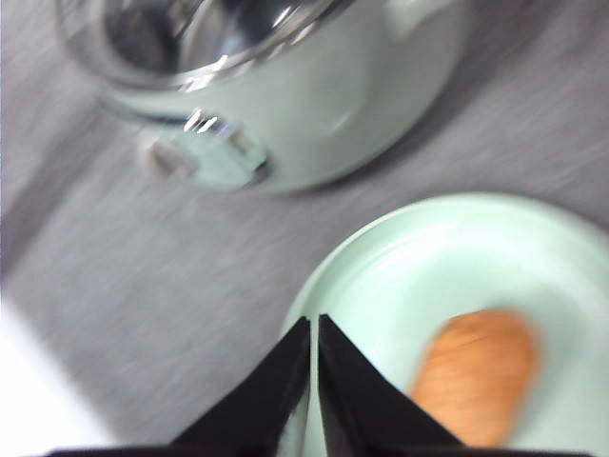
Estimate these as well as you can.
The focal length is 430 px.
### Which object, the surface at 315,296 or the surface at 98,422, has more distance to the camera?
surface at 98,422

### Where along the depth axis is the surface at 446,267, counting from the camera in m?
0.265

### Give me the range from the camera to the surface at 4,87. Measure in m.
0.538

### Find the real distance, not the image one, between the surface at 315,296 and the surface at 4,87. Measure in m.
0.518

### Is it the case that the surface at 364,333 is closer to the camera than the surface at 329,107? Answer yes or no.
no

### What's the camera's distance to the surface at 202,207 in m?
0.357

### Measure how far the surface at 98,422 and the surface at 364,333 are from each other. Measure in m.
0.211

